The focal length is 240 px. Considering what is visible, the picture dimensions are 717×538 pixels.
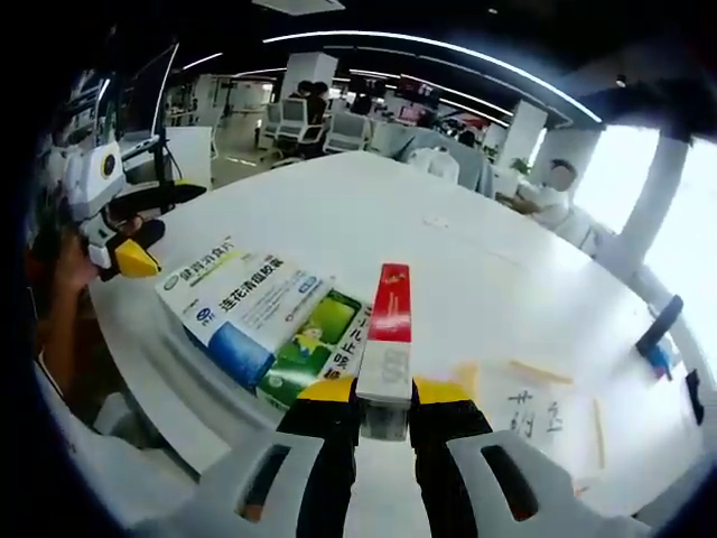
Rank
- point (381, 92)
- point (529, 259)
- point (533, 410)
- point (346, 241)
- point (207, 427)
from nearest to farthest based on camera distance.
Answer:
point (207, 427), point (533, 410), point (346, 241), point (529, 259), point (381, 92)

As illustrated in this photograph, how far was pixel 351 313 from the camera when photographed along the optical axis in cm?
20.2

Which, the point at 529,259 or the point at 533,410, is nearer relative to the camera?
the point at 533,410

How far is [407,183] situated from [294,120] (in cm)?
235.9

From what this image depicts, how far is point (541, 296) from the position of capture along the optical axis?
43.3cm

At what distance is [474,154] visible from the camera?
1.12 meters

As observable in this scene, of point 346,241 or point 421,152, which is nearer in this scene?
point 346,241

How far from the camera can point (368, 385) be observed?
3.71 inches

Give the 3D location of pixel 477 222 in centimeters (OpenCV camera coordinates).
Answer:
(28.5, -15.0, 65.7)

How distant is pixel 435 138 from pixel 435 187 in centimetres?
57.3

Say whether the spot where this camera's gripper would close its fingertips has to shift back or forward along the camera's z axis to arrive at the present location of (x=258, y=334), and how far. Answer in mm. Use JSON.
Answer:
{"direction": "forward", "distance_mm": 26}

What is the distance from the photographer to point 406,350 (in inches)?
4.56

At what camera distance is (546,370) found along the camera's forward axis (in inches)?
10.68

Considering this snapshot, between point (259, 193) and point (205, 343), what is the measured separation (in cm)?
43.2

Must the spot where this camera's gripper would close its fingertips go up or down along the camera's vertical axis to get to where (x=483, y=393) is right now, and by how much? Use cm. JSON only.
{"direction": "down", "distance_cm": 7.4}

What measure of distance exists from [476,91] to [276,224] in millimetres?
5849

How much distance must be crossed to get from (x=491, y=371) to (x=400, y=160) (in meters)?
1.15

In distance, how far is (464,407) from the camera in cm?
7.4

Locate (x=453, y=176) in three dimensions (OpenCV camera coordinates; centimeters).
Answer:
(35.6, -48.2, 108.6)

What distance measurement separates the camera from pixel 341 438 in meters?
0.06

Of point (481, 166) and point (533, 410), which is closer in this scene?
point (533, 410)

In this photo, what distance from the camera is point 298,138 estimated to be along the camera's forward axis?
7.615 feet

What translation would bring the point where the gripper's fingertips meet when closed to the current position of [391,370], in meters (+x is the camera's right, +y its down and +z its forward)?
(-0.007, -0.010, -0.024)

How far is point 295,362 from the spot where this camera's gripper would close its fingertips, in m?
0.08

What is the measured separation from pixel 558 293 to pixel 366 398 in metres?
0.58

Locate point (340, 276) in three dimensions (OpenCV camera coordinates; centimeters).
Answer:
(-5.7, 0.5, 32.4)

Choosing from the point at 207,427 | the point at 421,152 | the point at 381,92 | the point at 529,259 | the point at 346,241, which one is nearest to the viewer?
the point at 207,427
